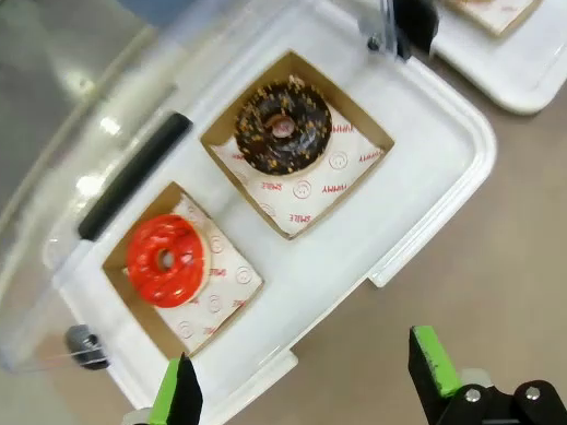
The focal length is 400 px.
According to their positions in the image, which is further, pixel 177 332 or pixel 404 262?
pixel 177 332

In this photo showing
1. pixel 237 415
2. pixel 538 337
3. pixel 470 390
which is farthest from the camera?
pixel 237 415

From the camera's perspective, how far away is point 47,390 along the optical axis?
433mm

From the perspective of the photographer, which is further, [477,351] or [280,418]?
[280,418]

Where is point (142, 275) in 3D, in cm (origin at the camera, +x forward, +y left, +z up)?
(37.3, 14.0, -6.3)

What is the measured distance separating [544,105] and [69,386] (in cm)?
63.2

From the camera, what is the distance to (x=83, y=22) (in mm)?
1629

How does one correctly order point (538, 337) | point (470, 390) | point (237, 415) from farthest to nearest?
point (237, 415)
point (538, 337)
point (470, 390)

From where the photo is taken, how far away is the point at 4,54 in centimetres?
177.7

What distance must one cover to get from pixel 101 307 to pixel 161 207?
14.0 cm

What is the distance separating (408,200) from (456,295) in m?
0.100

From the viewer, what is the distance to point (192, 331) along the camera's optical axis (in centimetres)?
38.1

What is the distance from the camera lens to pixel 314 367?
1.189ft

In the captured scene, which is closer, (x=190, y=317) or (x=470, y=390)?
(x=470, y=390)

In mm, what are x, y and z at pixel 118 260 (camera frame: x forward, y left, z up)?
(395, 176, -51)

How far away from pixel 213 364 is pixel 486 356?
270 mm

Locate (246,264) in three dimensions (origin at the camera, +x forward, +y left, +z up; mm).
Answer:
(370, 35, -49)

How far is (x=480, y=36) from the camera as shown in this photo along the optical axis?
345 mm

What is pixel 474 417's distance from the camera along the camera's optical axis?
0.270 feet

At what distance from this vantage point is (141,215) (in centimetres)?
38.9

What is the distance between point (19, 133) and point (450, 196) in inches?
77.66

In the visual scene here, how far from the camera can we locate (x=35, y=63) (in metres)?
1.678

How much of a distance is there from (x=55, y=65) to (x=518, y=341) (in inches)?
81.17
